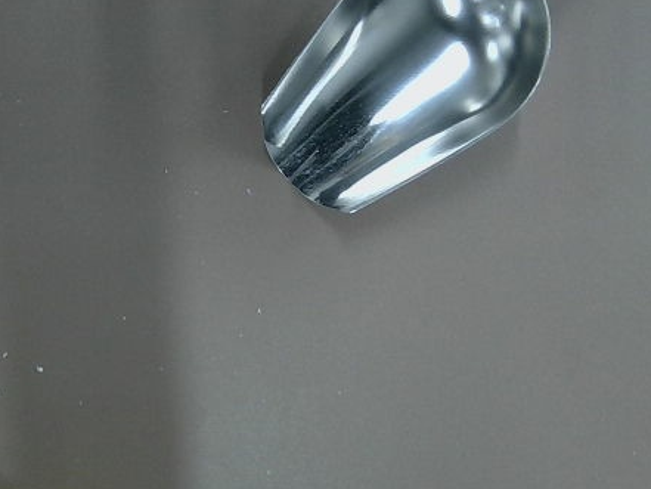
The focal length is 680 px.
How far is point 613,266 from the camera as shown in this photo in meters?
0.373

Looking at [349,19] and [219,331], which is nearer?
[349,19]

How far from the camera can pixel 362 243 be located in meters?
0.362

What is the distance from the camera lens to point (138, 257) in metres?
0.354

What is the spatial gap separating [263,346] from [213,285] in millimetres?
42

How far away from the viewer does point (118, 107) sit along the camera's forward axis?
0.348 meters

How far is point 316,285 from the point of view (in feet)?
1.189

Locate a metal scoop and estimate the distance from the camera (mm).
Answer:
[414,65], 332 mm

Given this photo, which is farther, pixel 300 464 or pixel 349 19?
pixel 300 464

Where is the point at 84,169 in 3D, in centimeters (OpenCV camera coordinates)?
(-12.5, -3.9, 34.9)

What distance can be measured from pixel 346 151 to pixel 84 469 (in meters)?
0.216

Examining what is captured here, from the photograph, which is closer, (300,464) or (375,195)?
(375,195)

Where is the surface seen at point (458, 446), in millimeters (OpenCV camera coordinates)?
(71, 109, 375)

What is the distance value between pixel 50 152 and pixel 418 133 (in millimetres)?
188

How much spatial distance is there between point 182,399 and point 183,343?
0.098ft

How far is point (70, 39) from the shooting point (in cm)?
34.3

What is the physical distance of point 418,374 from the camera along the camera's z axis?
14.57 inches

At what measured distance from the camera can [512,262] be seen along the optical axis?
1.209ft
